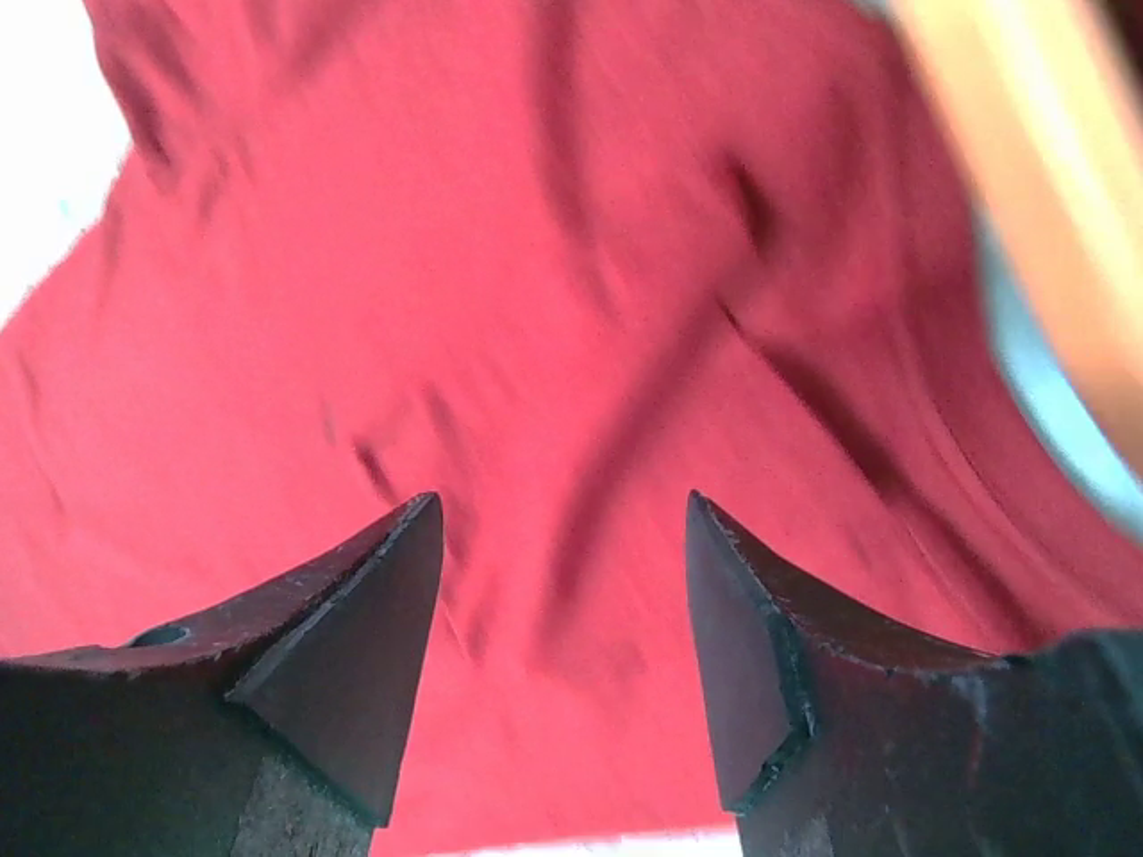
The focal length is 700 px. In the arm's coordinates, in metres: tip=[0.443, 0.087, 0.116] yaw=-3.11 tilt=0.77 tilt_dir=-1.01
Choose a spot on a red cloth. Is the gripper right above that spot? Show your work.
Red cloth: pixel (561, 266)
Where the gripper would land: (704, 419)
Offset right in the picture: about -0.053 m
Offset up in the picture: about 0.049 m
Picture right, in the arm's axes = (cos(yaw), sin(yaw)) = (cos(-3.11), sin(-3.11)) = (-1.000, -0.032)
Picture up, in the arm's axes = (-sin(yaw), cos(yaw)) = (0.032, -1.000)
Move = offset right * picture right + offset up * picture up = -0.053 * (-1.000, -0.032) + 0.049 * (0.032, -1.000) = (0.055, -0.047) m
Goal = tip + move = (0.443, 0.087) + (0.055, -0.047) = (0.498, 0.040) m
Distance to move = sqrt(0.055^2 + (-0.047)^2) = 0.072 m
Lined up (within 0.02 m)? 0.072 >= 0.02, so no
